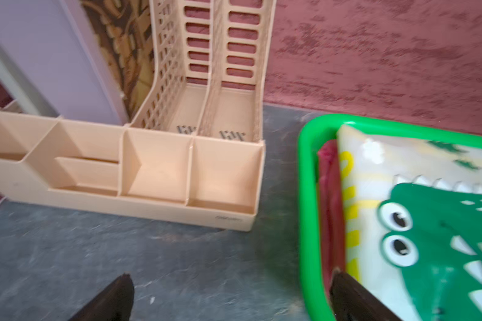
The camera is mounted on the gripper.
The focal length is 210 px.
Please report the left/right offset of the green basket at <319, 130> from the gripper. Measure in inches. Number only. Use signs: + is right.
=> +5
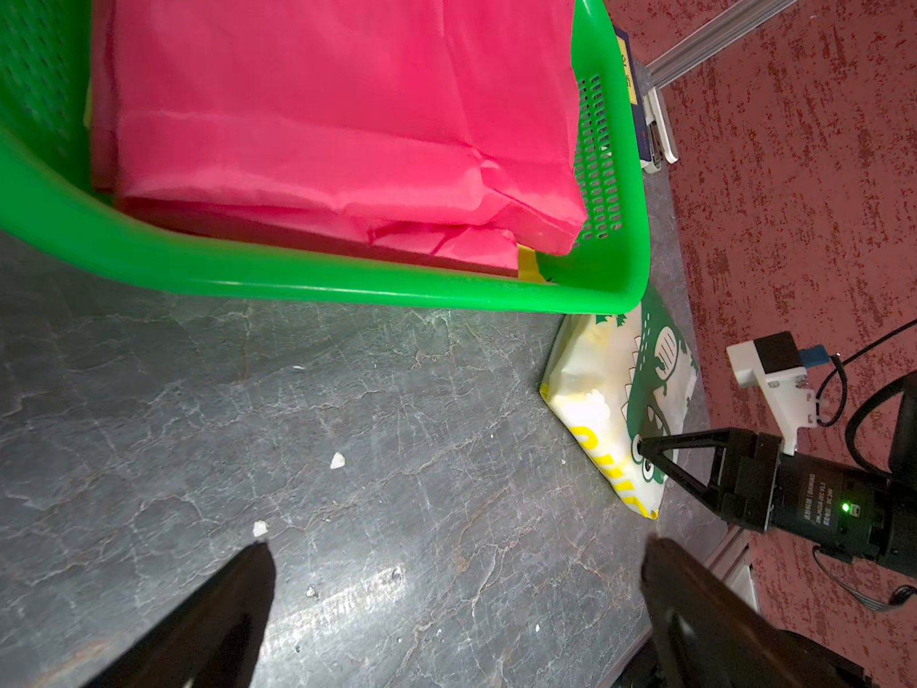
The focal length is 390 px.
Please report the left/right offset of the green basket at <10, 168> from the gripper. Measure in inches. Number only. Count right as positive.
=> -4
